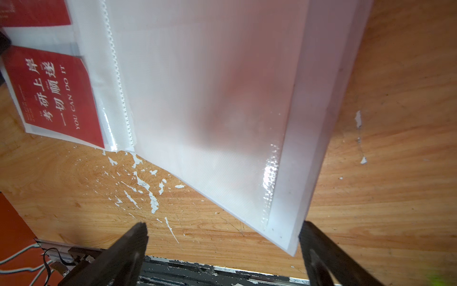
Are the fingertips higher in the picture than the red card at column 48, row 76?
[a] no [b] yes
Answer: [a] no
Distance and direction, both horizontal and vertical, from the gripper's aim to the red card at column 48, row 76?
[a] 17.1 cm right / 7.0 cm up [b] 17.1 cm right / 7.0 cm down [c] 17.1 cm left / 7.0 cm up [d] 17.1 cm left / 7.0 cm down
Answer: [c] 17.1 cm left / 7.0 cm up
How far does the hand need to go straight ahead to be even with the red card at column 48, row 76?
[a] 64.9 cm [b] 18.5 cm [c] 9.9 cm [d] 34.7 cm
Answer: [c] 9.9 cm
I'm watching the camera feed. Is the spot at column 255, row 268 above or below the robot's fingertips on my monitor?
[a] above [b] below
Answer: [b] below
